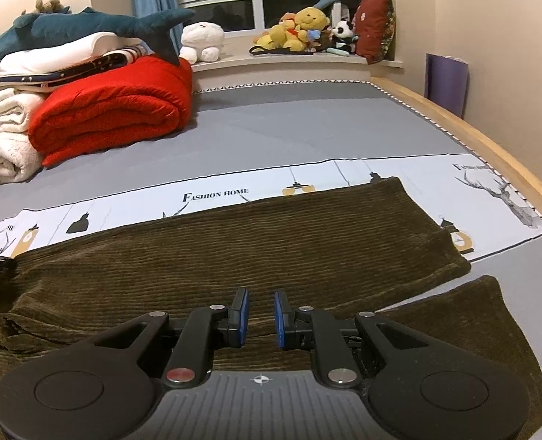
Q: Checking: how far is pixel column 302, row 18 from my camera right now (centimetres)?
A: 113.1
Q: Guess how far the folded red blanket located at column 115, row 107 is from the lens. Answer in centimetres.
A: 65.2
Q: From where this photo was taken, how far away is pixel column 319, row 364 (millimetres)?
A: 61
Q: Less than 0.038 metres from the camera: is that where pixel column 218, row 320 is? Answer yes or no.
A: No
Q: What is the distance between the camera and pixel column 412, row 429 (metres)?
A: 0.035
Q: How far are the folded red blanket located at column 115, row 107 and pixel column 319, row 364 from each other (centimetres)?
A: 83.3
